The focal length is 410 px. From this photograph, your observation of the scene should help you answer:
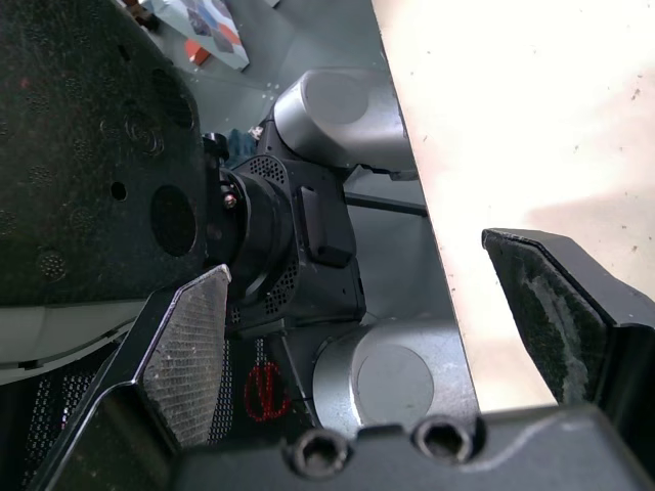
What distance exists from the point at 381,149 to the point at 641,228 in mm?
272

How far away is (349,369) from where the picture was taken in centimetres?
27.9

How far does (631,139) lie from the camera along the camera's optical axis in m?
0.127

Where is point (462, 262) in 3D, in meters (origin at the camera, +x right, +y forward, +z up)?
(0.056, 0.162, -0.007)

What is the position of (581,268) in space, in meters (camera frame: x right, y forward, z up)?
(0.047, 0.072, -0.004)

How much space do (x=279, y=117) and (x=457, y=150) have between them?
0.735 feet

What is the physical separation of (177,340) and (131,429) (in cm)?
1.7

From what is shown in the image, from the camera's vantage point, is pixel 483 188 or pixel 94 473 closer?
pixel 94 473

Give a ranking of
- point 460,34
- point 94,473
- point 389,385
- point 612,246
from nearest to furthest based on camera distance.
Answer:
point 94,473
point 612,246
point 460,34
point 389,385

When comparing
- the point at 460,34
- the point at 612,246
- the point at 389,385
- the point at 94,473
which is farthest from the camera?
the point at 389,385

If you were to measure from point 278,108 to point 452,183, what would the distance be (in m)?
0.234

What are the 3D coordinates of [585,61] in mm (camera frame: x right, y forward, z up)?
(92, 138, 64)

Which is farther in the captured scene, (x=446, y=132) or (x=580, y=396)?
(x=446, y=132)

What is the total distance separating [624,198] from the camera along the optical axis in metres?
0.127

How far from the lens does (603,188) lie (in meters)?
0.131

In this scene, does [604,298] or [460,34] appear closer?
[604,298]

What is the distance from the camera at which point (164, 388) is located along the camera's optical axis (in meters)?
0.068

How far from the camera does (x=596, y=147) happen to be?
134mm

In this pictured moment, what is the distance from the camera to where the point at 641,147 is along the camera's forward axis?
12.5 centimetres

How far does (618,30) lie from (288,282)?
0.215 meters

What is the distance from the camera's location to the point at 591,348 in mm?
66

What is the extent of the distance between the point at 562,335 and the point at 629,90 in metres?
0.103

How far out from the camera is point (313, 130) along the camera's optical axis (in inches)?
13.54
